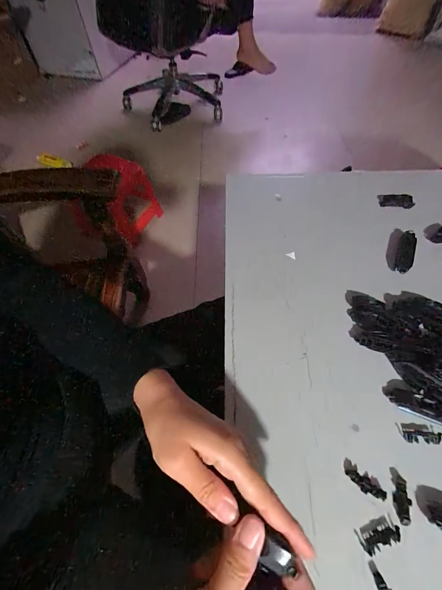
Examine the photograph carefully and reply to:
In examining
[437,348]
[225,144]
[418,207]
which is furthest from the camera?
[225,144]

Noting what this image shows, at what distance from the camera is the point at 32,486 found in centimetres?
32.2

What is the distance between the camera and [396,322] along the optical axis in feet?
1.10

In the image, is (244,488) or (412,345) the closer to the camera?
(244,488)

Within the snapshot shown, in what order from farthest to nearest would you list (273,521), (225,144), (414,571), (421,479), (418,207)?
1. (225,144)
2. (418,207)
3. (421,479)
4. (414,571)
5. (273,521)

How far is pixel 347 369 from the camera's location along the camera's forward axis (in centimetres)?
32.4

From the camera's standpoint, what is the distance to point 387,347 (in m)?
0.32

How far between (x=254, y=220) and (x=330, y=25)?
12.10 inches

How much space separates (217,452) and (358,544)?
165mm

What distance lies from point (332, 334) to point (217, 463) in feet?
0.71

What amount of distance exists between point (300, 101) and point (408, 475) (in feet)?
1.53

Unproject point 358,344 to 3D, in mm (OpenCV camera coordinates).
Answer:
(163, 59, 335)

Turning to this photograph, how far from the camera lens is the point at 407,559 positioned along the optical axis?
236mm

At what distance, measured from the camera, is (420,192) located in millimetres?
455

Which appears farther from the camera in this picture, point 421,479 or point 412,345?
point 412,345

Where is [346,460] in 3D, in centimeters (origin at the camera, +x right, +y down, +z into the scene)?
(12.2, 16.1, 27.6)

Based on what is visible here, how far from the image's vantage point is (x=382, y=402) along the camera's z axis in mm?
304

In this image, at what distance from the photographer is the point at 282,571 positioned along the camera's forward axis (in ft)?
0.57

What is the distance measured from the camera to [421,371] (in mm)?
303

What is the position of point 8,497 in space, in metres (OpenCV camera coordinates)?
(-0.238, 0.226, 0.307)

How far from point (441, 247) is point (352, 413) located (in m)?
0.29

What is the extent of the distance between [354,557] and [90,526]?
28.9 cm

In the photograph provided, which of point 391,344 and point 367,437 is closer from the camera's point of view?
point 367,437
